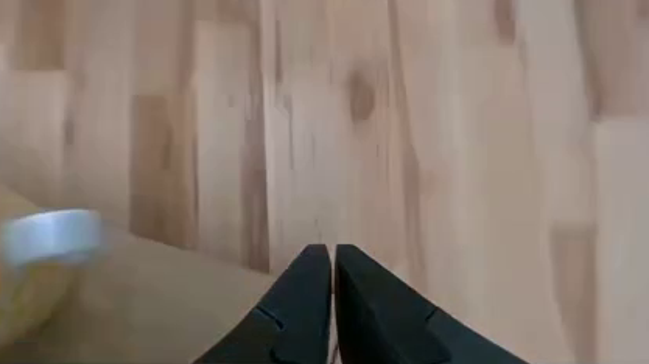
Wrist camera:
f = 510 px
<question>Tell me if the handle would slide into a 3.1 centimeters opening without touching the sides. Format: JSON</question>
<answer>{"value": true}</answer>
<question>What's the camera's distance to the handle (cm)? Format: JSON</question>
<answer>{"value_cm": 18}</answer>
